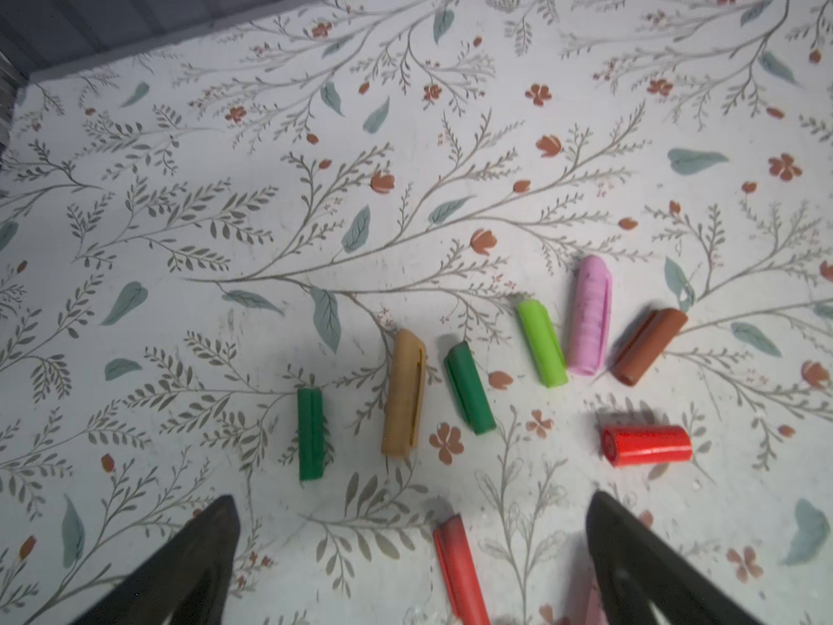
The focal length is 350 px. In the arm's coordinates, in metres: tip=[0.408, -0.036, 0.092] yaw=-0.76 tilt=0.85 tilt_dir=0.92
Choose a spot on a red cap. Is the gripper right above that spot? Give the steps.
Red cap: pixel (459, 573)
Where the gripper would land: (428, 491)
Gap right in the picture ≈ 0.013 m
Gap up in the picture ≈ -0.029 m
Picture right, in the arm's axes = (cos(yaw), sin(yaw)) = (cos(-0.76), sin(-0.76)) = (0.725, -0.689)
Picture up, in the arm's axes = (-sin(yaw), cos(yaw)) = (0.689, 0.725)
Move = gap right × picture right + gap up × picture up = 0.013 × (0.725, -0.689) + (-0.029) × (0.689, 0.725) = (-0.011, -0.030) m
New position = tip + move = (0.408, -0.036) + (-0.011, -0.030) = (0.397, -0.066) m
Distance to move = √((-0.011)² + (-0.030)²) = 0.032 m
Lined up (within 0.02 m)? 0.032 ≥ 0.02, so no
